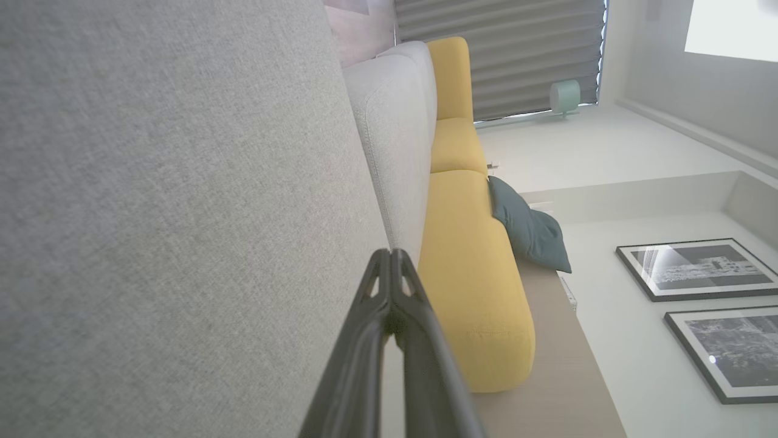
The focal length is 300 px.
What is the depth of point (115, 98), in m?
0.110
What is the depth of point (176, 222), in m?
0.131
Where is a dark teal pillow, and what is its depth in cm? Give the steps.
Position in the image: (529, 228)
Endpoints: (504, 182), (553, 270)
Span in the image = √((553 − 504)² + (270 − 182)²) = 101 px
True span ≈ 46.3 cm
Distance from the camera = focal length × true span / span in the image = 300 × 46.3 / 101 = 137.5 cm
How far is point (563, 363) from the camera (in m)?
0.943
